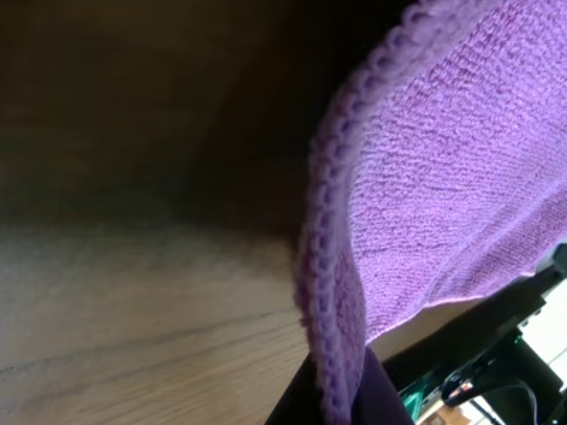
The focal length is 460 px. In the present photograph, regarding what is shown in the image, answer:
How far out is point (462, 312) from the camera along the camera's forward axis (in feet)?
1.141

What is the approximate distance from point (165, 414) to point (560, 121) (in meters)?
0.153

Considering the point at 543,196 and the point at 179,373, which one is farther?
the point at 543,196

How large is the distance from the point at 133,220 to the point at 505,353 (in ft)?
1.307

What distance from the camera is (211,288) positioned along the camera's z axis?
9.7 centimetres

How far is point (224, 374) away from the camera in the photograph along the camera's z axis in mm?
139

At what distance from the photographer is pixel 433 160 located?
112mm

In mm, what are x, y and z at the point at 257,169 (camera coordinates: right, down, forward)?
(-4, -7, 77)

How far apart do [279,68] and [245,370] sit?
0.109 metres

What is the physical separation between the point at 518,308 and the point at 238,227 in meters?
0.397

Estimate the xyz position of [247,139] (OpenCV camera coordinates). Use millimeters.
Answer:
(-5, -11, 70)

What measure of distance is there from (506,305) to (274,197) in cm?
38.0

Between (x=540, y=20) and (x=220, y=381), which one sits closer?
(x=540, y=20)

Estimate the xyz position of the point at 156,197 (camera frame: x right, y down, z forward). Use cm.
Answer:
(-1.8, -0.2, 6.9)

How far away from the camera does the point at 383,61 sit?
66 millimetres

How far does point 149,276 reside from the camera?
0.082 metres

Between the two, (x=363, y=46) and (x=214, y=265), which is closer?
(x=363, y=46)

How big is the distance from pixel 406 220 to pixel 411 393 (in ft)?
0.714

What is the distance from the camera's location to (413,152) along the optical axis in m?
0.103

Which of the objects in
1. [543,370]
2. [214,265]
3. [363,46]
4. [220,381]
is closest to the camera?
[363,46]

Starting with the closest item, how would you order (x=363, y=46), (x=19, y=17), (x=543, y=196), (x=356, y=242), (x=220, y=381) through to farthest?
(x=19, y=17) → (x=363, y=46) → (x=356, y=242) → (x=220, y=381) → (x=543, y=196)

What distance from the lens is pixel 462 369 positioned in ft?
1.137

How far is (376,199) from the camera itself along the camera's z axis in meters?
0.110
